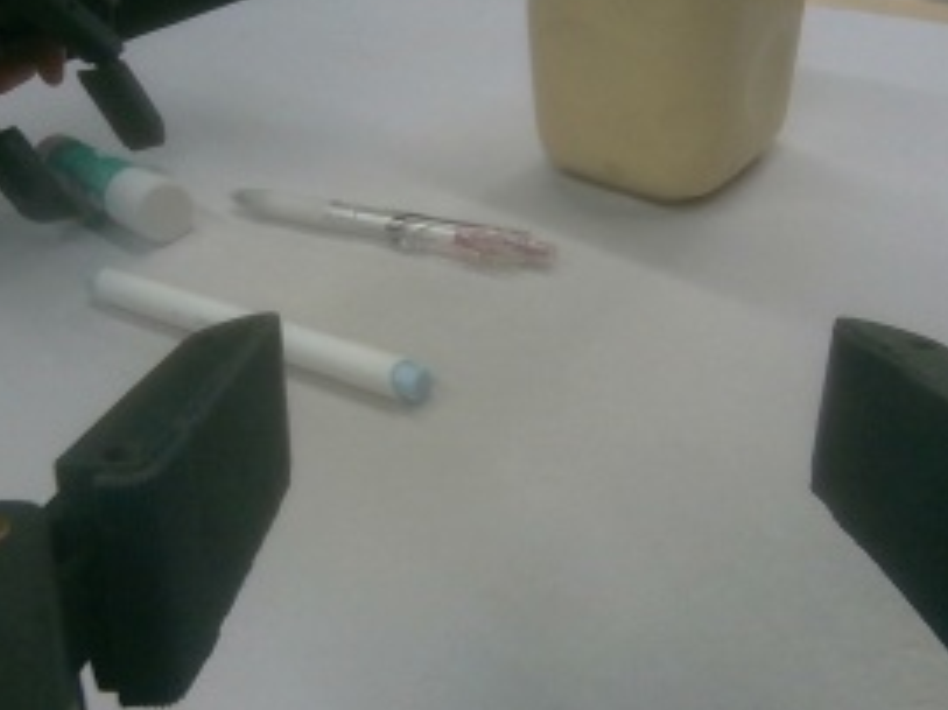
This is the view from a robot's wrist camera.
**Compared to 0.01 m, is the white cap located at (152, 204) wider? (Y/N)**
Y.

